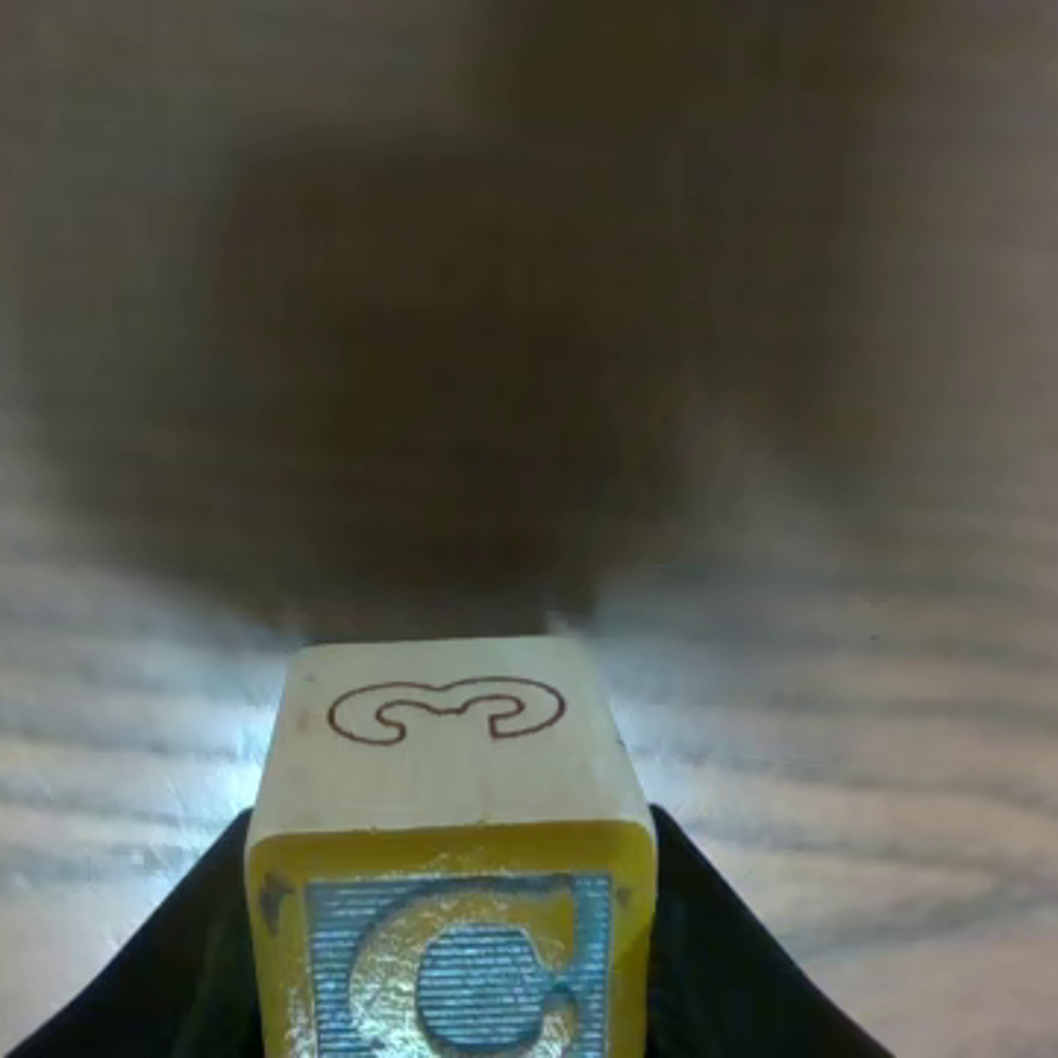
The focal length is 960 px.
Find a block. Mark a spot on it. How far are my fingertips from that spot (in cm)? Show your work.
Where the fingertips would meet: at (422, 869), depth ≈ 9.5 cm
Block: at (448, 862), depth ≈ 6.9 cm
Forward = object depth − fingertip depth = 6.9 − 9.5 = -2.6 cm
Right of the fingertips ≈ 0.2 cm
Down from the fingertips ≈ -1.0 cm
Total distance = √(forward² + right² + down²) = √((-2.6)² + 0.2² + (-1.0)²) = 2.8 cm
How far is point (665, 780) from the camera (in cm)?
12.4
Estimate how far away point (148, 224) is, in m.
0.11
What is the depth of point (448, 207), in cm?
10.6
